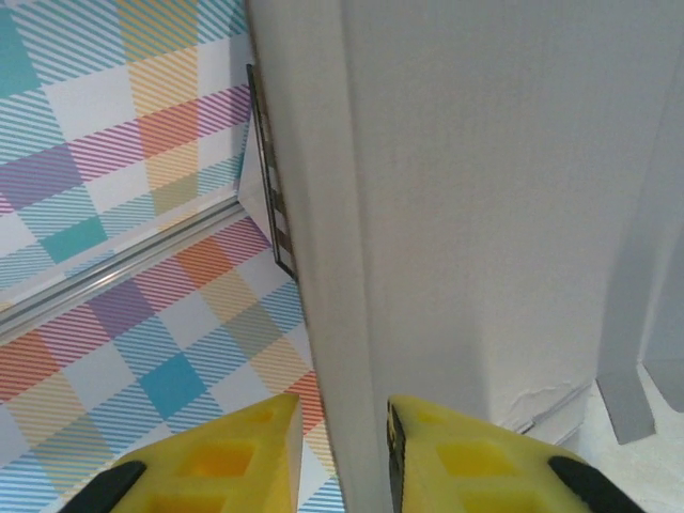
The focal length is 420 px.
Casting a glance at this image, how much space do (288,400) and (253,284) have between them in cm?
80.3

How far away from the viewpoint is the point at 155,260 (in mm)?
829

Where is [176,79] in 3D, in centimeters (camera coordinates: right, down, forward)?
(-20.3, -22.6, 52.8)

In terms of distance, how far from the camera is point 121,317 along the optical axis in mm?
771

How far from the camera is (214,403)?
759mm

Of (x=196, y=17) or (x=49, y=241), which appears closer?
(x=196, y=17)

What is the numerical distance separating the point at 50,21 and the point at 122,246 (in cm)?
46.3

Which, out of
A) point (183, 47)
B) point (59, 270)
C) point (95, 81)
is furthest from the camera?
point (59, 270)

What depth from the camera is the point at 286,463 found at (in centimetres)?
7.2

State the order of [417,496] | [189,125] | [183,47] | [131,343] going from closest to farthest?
[417,496], [183,47], [189,125], [131,343]

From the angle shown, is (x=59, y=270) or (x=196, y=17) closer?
(x=196, y=17)

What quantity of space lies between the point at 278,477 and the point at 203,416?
759 millimetres

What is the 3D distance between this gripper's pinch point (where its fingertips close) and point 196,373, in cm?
74.7

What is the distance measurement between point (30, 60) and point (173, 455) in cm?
47.8

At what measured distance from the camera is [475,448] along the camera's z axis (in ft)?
0.23

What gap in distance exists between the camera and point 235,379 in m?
0.79

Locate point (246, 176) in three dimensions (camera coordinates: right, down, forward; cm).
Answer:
(-17.0, -15.2, 78.5)

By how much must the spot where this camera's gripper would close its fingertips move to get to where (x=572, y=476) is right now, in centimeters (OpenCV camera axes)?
(3.2, -0.4, -3.4)

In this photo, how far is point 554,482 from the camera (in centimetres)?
5.7

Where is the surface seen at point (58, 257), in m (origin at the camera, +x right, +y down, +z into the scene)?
(-0.453, -0.002, 0.676)

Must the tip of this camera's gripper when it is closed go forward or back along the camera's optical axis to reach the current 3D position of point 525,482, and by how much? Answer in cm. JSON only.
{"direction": "back", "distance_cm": 3.5}

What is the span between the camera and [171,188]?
2.382ft

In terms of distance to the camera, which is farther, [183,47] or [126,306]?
[126,306]

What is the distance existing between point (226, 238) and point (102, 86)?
454 mm

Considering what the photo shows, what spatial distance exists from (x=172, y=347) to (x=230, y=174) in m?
0.34

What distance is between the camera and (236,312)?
83.8 centimetres

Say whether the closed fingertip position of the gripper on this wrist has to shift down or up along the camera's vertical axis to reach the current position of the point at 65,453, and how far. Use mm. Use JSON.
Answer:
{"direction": "down", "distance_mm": 278}
